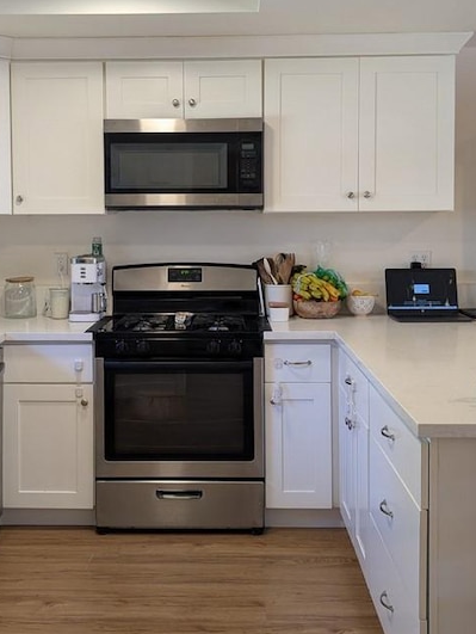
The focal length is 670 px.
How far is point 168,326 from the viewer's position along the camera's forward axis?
315 centimetres

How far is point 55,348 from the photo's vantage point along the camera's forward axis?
3.01 m

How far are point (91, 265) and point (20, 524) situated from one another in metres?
1.24

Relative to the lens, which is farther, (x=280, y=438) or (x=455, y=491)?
(x=280, y=438)

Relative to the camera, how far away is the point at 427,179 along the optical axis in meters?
3.20

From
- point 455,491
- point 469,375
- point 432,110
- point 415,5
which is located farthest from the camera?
point 432,110

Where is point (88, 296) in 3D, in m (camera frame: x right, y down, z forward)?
(-0.74, -0.10, 3.29)

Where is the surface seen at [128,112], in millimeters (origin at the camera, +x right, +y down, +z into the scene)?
(-530, -985, 3129)

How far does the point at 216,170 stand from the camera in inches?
122

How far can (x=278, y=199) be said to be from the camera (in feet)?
10.5

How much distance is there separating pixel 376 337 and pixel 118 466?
1.27 m

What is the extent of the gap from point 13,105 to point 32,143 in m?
0.21

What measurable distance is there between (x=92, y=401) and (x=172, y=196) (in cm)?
101

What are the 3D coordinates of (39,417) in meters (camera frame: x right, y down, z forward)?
(-0.89, 0.45, 3.04)

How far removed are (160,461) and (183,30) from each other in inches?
76.3

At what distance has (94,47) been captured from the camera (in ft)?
10.00

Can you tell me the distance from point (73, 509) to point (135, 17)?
86.3 inches

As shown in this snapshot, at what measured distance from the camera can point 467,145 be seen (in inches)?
136

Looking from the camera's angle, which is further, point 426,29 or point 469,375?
point 426,29

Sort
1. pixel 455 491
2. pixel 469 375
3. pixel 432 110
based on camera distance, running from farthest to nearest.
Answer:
1. pixel 432 110
2. pixel 469 375
3. pixel 455 491

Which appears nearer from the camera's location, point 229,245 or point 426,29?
point 426,29

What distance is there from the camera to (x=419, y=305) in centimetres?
344

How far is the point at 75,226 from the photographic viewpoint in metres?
3.49
